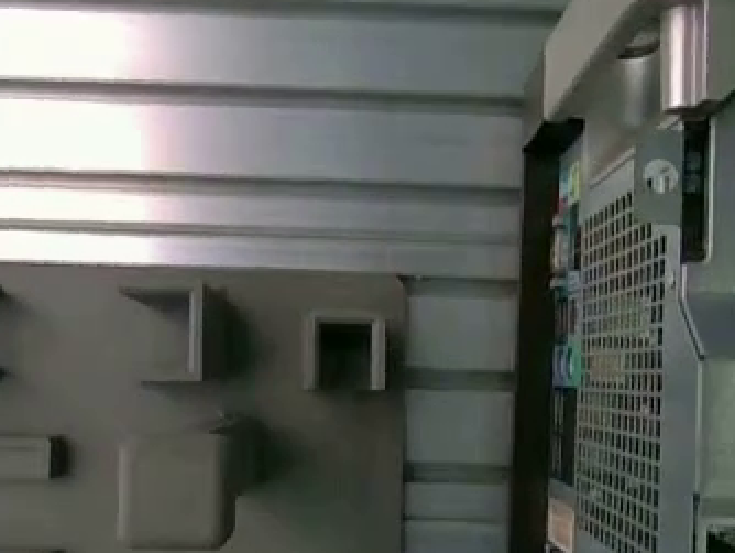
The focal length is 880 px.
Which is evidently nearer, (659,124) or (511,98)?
(659,124)

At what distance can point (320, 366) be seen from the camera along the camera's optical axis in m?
0.330

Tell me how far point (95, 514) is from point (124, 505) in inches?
5.87

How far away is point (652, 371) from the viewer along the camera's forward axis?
0.788 feet

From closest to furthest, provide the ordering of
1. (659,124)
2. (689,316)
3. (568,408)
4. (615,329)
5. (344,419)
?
(689,316) → (659,124) → (615,329) → (568,408) → (344,419)

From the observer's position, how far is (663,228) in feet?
0.776

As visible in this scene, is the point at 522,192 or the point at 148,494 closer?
the point at 148,494

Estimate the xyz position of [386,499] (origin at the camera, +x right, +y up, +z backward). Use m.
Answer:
(0.008, -0.094, -0.362)

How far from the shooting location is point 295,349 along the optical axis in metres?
0.368

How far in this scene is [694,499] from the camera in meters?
0.204

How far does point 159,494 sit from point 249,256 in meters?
0.169

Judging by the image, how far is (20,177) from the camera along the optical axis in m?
0.381

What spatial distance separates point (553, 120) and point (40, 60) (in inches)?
8.74

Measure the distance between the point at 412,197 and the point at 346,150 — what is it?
0.035 meters

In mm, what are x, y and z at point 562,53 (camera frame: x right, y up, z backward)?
(67, 76, -307)

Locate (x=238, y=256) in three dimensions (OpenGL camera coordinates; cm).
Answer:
(-5.5, 0.8, -37.9)

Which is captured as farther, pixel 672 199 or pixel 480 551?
pixel 480 551

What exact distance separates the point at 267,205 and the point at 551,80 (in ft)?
0.431

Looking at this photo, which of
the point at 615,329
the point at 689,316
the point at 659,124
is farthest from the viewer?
the point at 615,329

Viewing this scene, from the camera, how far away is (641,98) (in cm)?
26.6

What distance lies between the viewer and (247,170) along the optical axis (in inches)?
15.08

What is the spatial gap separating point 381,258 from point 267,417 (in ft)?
0.274

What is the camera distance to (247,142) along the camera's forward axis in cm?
38.4
